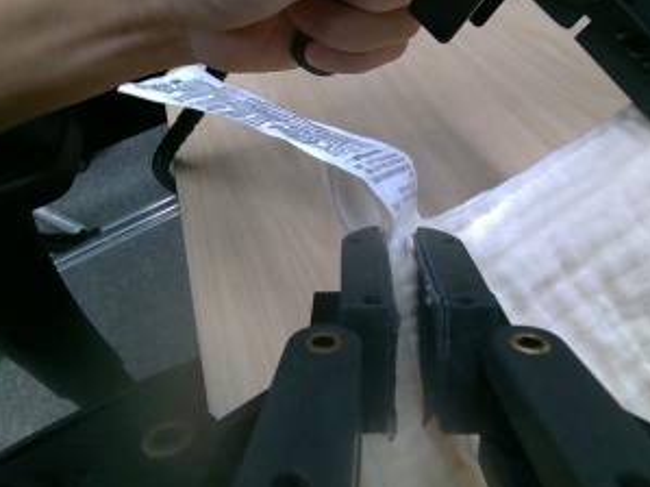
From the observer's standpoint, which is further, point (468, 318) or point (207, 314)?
point (207, 314)

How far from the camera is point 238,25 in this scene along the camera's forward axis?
0.581 ft

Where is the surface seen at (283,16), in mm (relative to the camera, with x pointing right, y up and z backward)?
(-16, 89, -186)

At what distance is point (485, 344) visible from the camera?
0.228 ft

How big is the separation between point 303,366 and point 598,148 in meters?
0.126

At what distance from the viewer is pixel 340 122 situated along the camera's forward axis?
0.941ft

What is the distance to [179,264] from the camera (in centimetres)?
119.0

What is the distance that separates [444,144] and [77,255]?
1.295m

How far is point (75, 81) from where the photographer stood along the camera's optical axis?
0.209 metres

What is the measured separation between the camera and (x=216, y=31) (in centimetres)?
18.7

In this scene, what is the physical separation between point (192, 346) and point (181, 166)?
2.644ft

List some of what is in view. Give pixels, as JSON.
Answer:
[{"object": "long white care label", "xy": [277, 125]}]

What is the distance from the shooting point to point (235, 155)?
0.298m

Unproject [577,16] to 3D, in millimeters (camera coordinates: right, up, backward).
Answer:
(70, 64, -126)

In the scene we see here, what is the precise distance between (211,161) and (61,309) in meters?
0.176

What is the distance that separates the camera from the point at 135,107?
131.3 cm

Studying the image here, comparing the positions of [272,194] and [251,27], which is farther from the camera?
[272,194]

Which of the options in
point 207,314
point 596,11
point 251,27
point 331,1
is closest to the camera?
point 596,11
